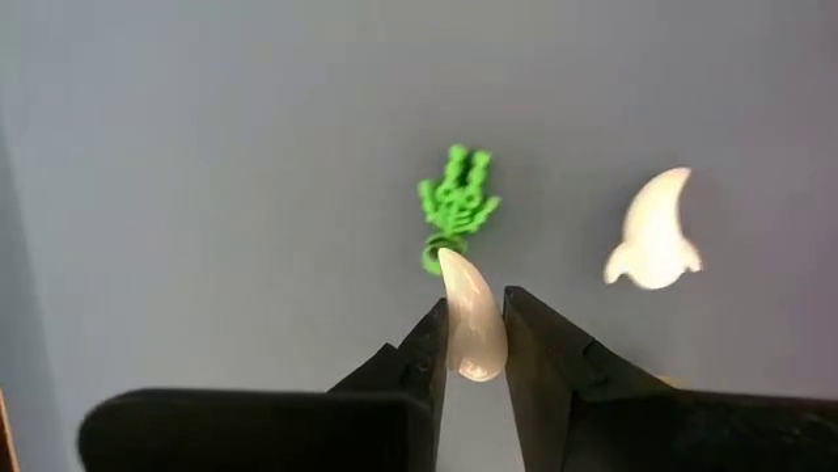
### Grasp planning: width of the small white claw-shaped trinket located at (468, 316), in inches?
Approximately 0.5 in.

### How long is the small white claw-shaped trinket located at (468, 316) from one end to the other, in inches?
Approximately 1.1 in.

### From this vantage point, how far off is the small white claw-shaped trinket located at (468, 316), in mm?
Approximately 94 mm.

